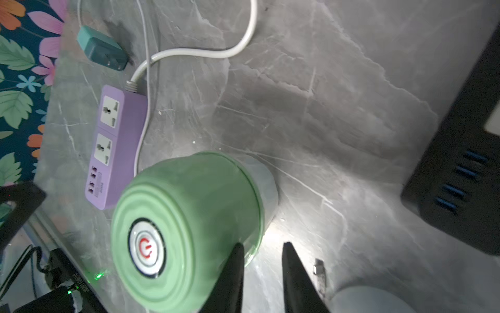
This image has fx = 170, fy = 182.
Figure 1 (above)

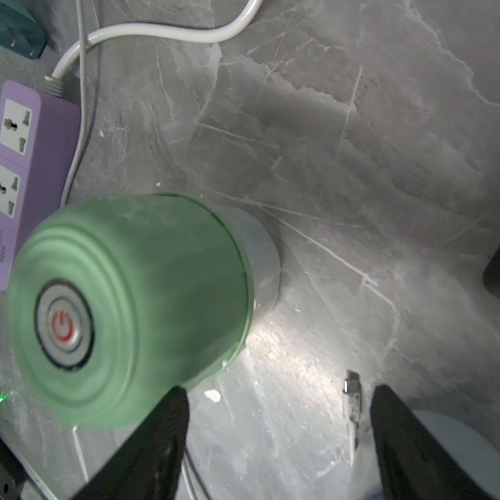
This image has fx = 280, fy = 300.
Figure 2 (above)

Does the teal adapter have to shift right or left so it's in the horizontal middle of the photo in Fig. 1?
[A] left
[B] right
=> B
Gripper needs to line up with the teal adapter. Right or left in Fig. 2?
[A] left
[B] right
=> A
